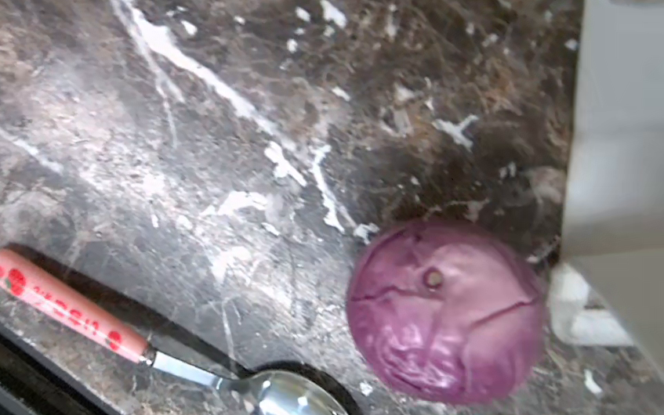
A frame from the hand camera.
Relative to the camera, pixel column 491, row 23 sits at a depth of 19 cm.
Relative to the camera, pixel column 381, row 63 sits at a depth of 19 cm.
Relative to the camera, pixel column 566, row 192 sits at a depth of 20 cm.
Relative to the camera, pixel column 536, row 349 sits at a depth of 18 cm.
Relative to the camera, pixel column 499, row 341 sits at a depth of 17 cm.
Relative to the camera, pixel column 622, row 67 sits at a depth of 19 cm.
